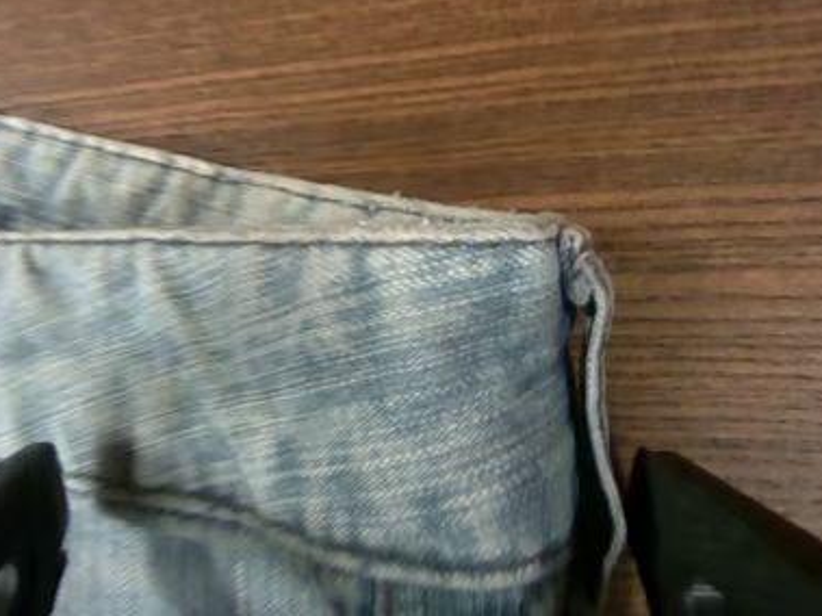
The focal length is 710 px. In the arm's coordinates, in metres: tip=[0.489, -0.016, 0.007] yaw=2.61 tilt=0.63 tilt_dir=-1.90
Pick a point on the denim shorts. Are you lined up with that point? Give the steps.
Denim shorts: at (270, 343)
Where the gripper would land if it went straight down: (360, 481)
Error right in the picture ≈ -0.012 m
Error up in the picture ≈ 0.018 m
Picture right, in the arm's axes = (cos(yaw), sin(yaw)) = (cos(2.61), sin(2.61)) = (-0.862, 0.507)
Picture up, in the arm's axes = (-sin(yaw), cos(yaw)) = (-0.507, -0.862)
Move = error right × picture right + error up × picture up = -0.012 × (-0.862, 0.507) + 0.018 × (-0.507, -0.862) = (0.001, -0.022) m
New position = tip + move = (0.489, -0.016) + (0.001, -0.022) = (0.490, -0.038) m
Length of the move = √(0.001² + (-0.022)²) = 0.022 m
Lined up (within 0.02 m)? 0.022 ≥ 0.02, so no
